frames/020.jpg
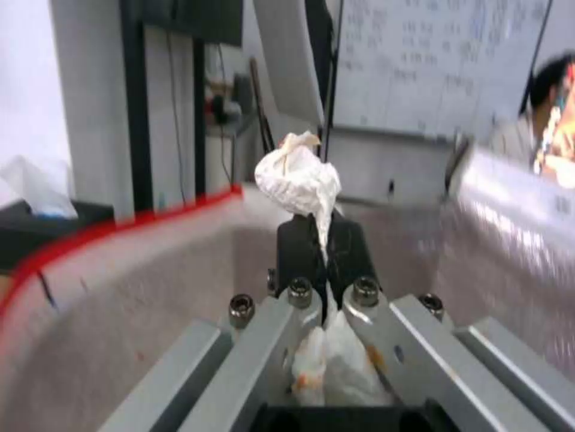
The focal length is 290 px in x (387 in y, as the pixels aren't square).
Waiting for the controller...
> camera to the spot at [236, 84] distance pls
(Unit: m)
about 2.33 m
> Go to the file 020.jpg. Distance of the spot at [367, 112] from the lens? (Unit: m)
about 2.57 m
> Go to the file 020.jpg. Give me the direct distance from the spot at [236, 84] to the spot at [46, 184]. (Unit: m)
about 1.89 m
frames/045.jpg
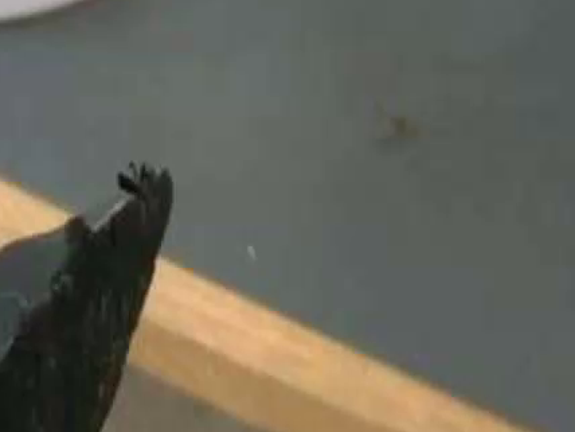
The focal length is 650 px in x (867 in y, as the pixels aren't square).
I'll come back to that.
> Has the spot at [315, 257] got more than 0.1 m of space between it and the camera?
yes
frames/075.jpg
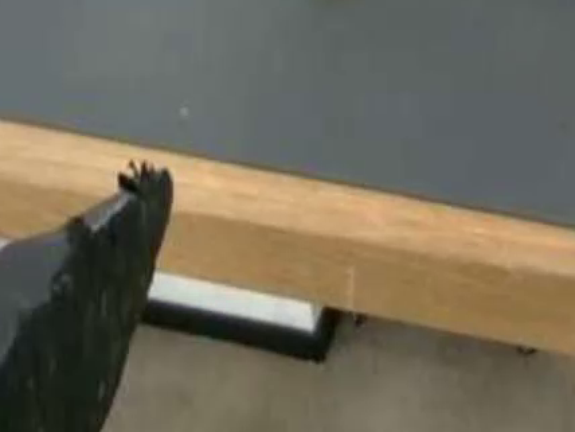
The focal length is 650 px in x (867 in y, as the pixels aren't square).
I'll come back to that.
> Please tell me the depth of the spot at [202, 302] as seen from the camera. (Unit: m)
about 1.34 m
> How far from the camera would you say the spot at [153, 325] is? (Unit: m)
about 1.42 m
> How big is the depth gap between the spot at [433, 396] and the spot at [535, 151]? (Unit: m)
about 0.95 m
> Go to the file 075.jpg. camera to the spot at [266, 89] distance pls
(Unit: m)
about 0.28 m
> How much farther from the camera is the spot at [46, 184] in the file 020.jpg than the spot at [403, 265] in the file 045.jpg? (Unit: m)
0.32 m
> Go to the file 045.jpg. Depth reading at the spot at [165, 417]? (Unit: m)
about 1.35 m
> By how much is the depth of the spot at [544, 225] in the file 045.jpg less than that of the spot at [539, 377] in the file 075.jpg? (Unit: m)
0.86 m
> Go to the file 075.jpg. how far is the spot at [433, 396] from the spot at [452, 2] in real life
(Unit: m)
about 0.93 m
